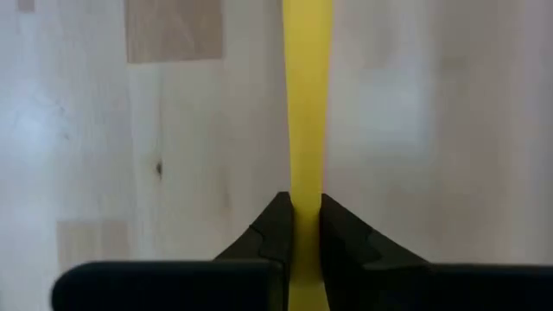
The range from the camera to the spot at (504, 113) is 116mm.
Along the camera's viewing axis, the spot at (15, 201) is 142mm out.
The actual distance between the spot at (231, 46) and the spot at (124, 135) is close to 66mm.
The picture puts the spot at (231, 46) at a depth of 125mm.
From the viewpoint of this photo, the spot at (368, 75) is 121mm away.
